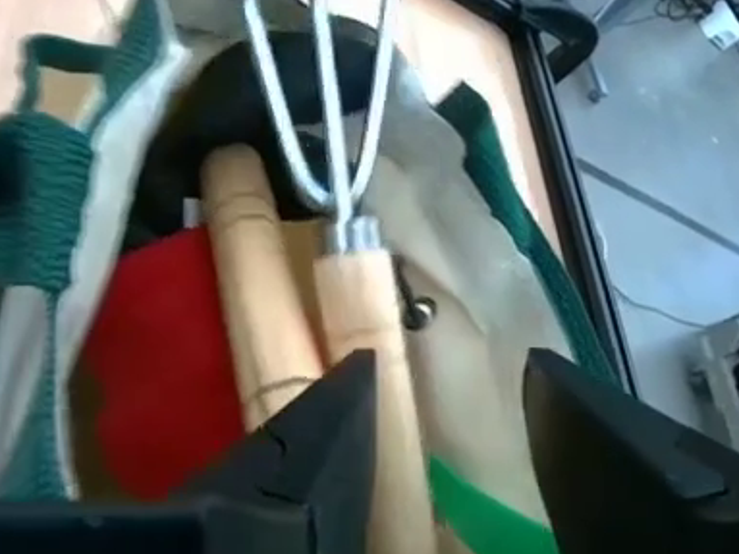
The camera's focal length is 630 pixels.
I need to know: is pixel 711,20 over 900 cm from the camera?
no

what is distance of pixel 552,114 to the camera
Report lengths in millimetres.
Roughly 487 mm.

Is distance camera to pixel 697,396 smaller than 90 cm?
no

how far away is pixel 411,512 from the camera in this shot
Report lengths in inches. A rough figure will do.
Around 4 in.

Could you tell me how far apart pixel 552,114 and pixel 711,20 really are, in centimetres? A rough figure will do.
Around 424 cm.

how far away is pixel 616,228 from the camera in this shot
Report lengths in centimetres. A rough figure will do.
The camera is 236 cm from pixel 616,228.

